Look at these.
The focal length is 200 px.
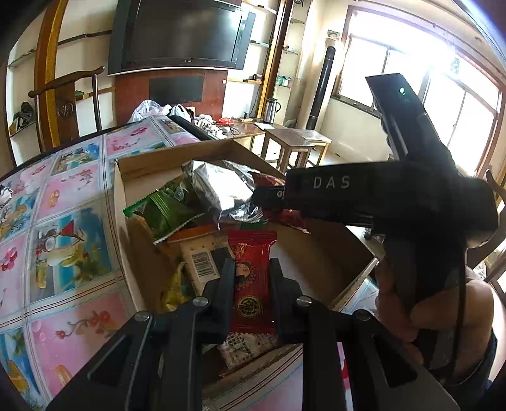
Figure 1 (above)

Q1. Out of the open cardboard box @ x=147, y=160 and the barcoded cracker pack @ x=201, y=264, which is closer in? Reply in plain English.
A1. The barcoded cracker pack is closest.

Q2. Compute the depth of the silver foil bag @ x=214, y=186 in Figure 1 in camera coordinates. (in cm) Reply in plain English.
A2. Around 17.1 cm.

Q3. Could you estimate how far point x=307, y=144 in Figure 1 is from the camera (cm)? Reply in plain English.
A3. Looks like 141.5 cm.

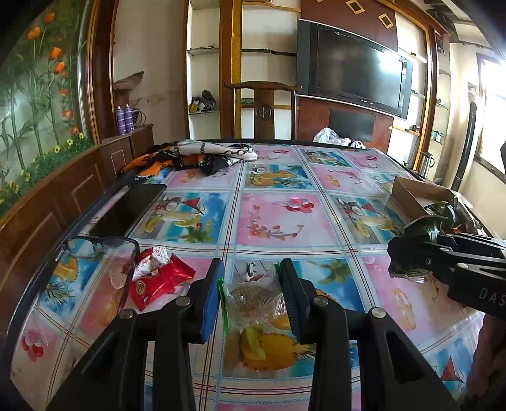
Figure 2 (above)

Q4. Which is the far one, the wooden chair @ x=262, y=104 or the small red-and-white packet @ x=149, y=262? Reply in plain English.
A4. The wooden chair is deeper.

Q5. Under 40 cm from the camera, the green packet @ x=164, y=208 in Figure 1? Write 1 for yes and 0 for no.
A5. 1

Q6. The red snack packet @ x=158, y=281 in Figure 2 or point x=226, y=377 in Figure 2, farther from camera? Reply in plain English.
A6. My answer is the red snack packet @ x=158, y=281 in Figure 2.

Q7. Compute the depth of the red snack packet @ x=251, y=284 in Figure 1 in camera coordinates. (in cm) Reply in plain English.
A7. It's roughly 10.6 cm from the lens.

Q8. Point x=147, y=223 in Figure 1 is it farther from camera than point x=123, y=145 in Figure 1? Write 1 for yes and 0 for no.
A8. 0

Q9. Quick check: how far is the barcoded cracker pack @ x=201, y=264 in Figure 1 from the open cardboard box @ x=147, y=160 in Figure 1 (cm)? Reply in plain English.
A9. About 20.8 cm.

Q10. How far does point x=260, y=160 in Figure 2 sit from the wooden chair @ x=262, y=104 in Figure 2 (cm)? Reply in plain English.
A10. They're about 75.1 cm apart.

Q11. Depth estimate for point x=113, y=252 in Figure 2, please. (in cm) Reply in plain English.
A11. It's 18.3 cm away.

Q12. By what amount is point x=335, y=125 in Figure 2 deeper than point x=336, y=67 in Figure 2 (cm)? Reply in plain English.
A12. Around 38.4 cm, I think.

